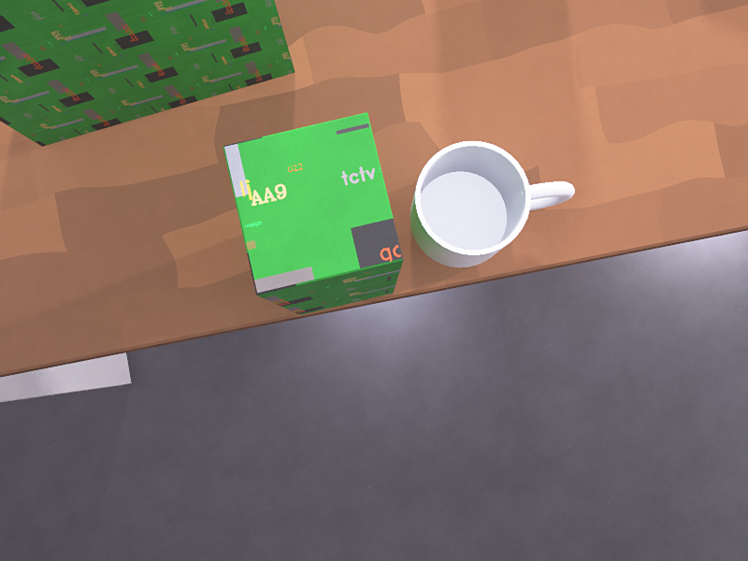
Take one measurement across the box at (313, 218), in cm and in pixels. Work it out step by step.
Real size ≈ 6.9 cm
Edges: (243, 234), (388, 201)
Apparent size = sqrt((388 - 243)^2 + (234 - 201)^2) = 149 px
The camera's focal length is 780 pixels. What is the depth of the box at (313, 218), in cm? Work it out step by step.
Depth = focal length * real size / apparent size = 780 * 6.9 / 149 = 36.1 cm
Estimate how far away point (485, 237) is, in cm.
56.7
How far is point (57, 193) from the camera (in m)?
0.575
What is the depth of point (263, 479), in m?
1.318
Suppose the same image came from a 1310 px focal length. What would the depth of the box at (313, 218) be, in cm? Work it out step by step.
Depth = focal length * real size / apparent size = 1310 * 6.9 / 149 = 60.7 cm
